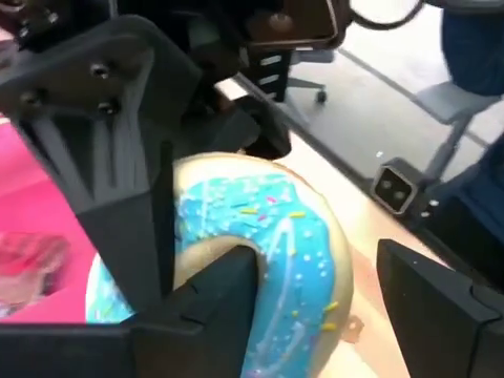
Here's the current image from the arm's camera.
> Considering only the red packet near (8,264) and the doughnut near (249,205), is the doughnut near (249,205) in the background or the foreground?
the foreground
> Counting pixel columns from the left edge, does the red packet near (8,264) sit in a higher-numbered column than the doughnut near (249,205)?
no
> If the camera faces along -z, as in OpenGL, which would have the larger z coordinate, the red packet near (8,264) or the doughnut near (249,205)?
the doughnut
> If every pixel's y is replaced by the image height minus y, which side of the red packet near (8,264) does the doughnut near (249,205) land on, left or right?
right
